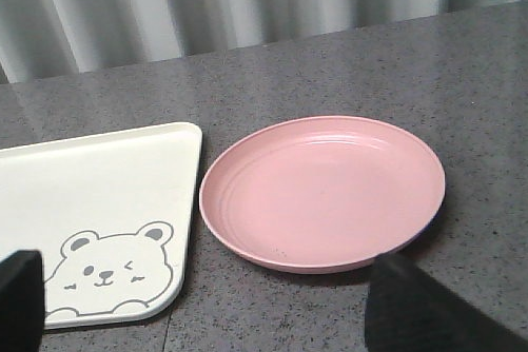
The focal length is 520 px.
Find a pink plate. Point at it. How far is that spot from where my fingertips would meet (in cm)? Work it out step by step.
Where the fingertips would meet: pixel (211, 290), depth ≈ 12.0 cm
Pink plate: pixel (319, 194), depth ≈ 44.8 cm
Forward = object depth - fingertip depth = 44.8 - 12.0 = 32.8 cm
Right of the fingertips ≈ 9.2 cm
Down from the fingertips ≈ 0.0 cm
Straight-line distance = √(forward² + right² + down²) = √(32.8² + 9.2² + 0.0²) = 34.1 cm
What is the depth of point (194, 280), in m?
0.405
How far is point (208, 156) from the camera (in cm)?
54.1
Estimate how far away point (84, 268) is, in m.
0.436
